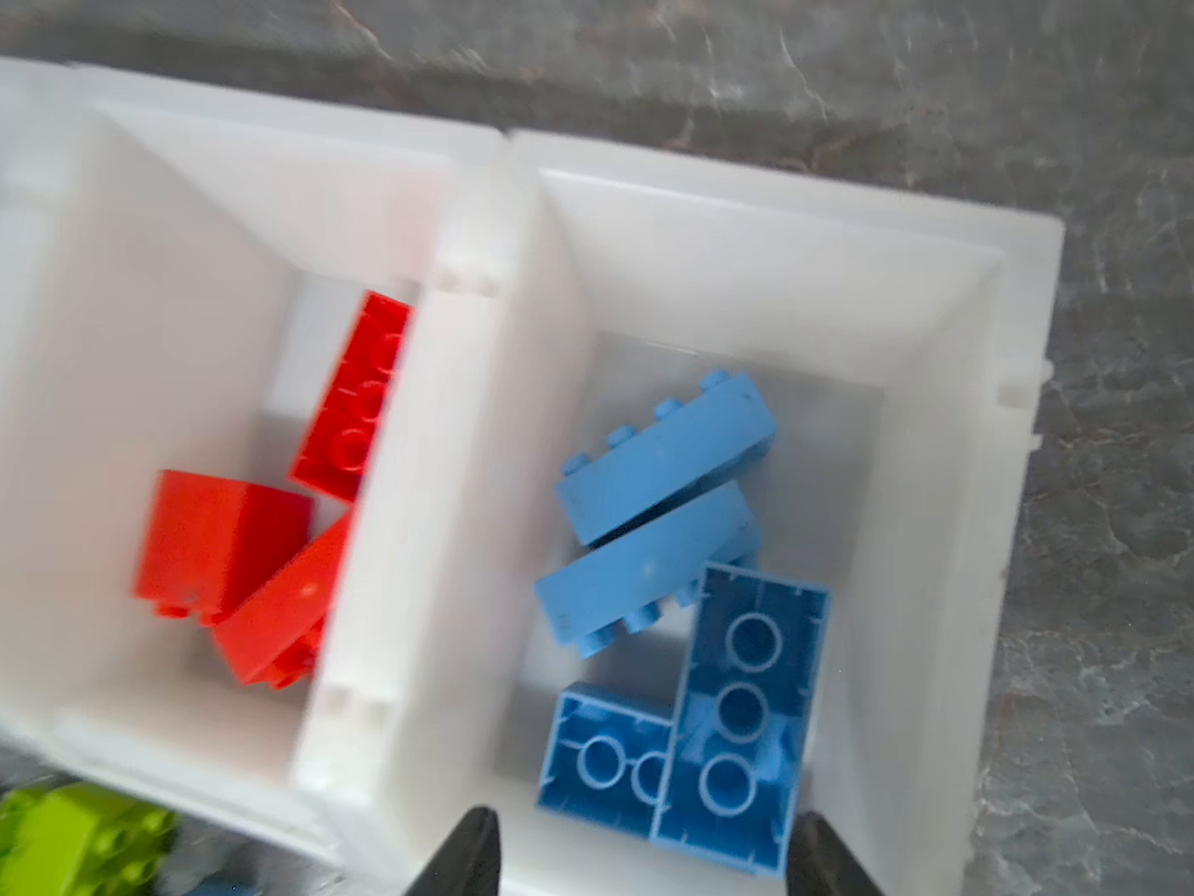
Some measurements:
- How much distance separates the camera from the blue brick at 761,618? (in m) Use a full sentence.
- In camera coordinates, the blue brick at 761,618 has a depth of 0.140 m.
- I'd like to know the width of the blue brick at 761,618. (in m) Use a full sentence.
- The span of the blue brick at 761,618 from edge to edge is 0.032 m.
- Depth reading at the red lego at 229,529? (in m) Use a full sentence.
- The picture puts the red lego at 229,529 at a depth of 0.175 m.
- How far does the red lego at 229,529 sit from the blue brick at 761,618? (in m) Use a full sentence.
- Measured in 3D, the distance from the blue brick at 761,618 to the red lego at 229,529 is 0.161 m.
